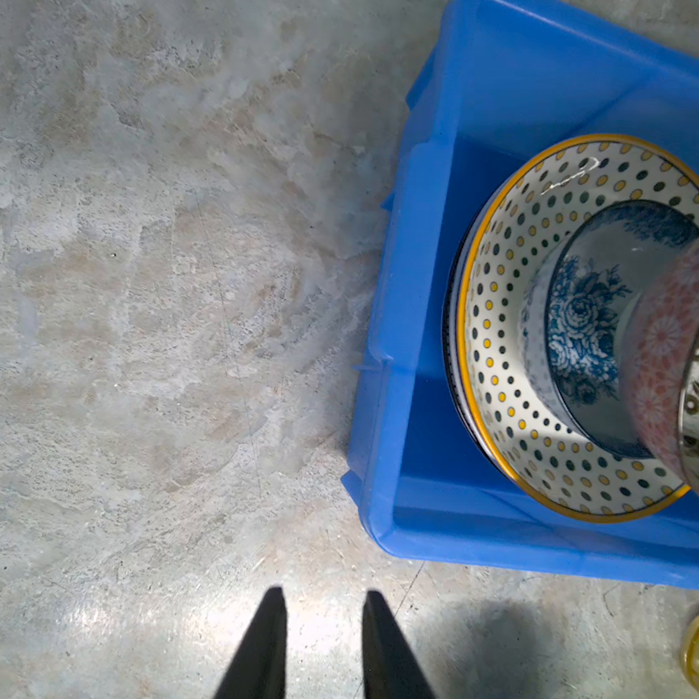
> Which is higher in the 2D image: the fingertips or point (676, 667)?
the fingertips
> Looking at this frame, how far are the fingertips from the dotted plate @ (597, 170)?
27.6 centimetres
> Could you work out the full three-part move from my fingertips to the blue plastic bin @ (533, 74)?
11.2 centimetres to the right, 11.2 centimetres up, 19.9 centimetres forward
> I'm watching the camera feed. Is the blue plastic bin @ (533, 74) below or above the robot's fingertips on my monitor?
above
